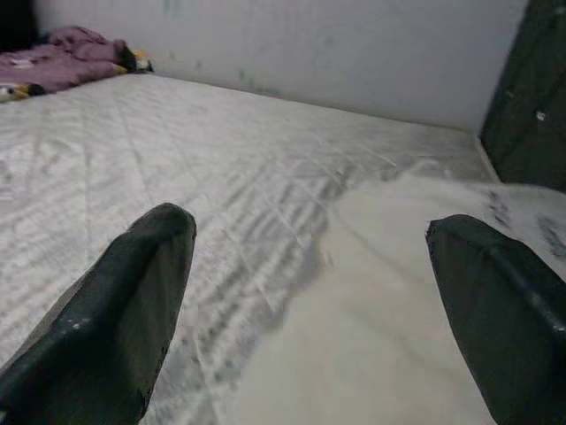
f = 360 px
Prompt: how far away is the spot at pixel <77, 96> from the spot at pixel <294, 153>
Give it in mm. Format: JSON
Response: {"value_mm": 729}

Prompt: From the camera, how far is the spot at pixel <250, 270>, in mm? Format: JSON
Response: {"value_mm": 486}

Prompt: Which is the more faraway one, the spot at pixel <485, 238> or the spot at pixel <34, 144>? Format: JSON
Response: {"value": "spot at pixel <34, 144>"}

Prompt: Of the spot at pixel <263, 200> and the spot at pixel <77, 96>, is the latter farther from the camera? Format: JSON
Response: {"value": true}

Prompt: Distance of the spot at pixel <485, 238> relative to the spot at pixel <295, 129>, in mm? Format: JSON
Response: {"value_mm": 958}

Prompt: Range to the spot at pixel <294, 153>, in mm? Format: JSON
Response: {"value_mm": 855}

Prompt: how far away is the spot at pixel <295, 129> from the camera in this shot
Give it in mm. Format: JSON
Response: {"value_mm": 1012}

